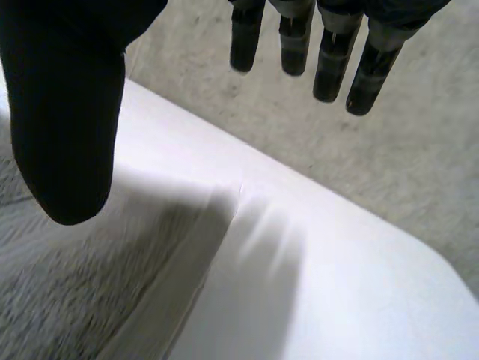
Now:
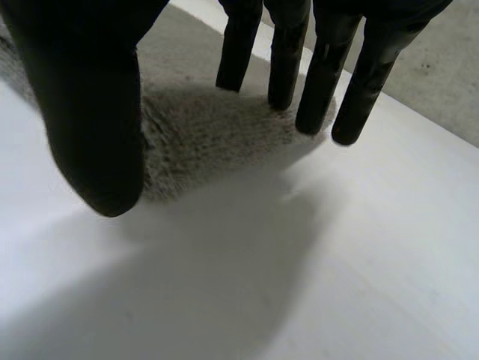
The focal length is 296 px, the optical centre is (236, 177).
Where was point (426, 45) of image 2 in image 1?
[228, 66]
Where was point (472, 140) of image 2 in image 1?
[285, 160]
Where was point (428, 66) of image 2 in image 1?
[234, 87]
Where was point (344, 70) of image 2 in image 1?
[155, 95]
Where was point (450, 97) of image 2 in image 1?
[258, 118]
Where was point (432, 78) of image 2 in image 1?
[240, 99]
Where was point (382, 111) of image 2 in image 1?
[178, 134]
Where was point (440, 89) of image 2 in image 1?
[249, 110]
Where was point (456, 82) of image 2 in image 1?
[261, 103]
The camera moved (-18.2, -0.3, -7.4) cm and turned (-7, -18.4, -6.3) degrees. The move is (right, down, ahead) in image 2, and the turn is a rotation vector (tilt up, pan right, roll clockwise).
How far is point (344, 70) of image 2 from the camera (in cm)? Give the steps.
Match in image 1: (155, 95)
Lens distortion: small
Without the rotation = (155, 95) rotated by (7, 18.4, 6.3) degrees = (262, 54)
Disparity in x = 262 - 344 = -82 px
Pixels from centre = 262 - 236 = 26 px
Depth = (focal length × move right - pixels from centre × move ahead) / disparity = (296 × (-18.2) - 26 × (-7.4)) / (-82) = (-5387.2 - (-192.4)) / (-82) = -5194.8 / (-82) = 63.4 cm
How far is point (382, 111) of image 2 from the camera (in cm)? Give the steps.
Match in image 1: (178, 134)
Lens distortion: small
Without the rotation = (178, 134) rotated by (7, 18.4, 6.3) degrees = (281, 96)
Disparity in x = 281 - 382 = -101 px
Pixels from centre = 281 - 236 = 45 px
Depth = (focal length × move right - pixels from centre × move ahead) / disparity = (296 × (-18.2) - 45 × (-7.4)) / (-101) = (-5387.2 - (-333)) / (-101) = -5054.2 / (-101) = 50.0 cm
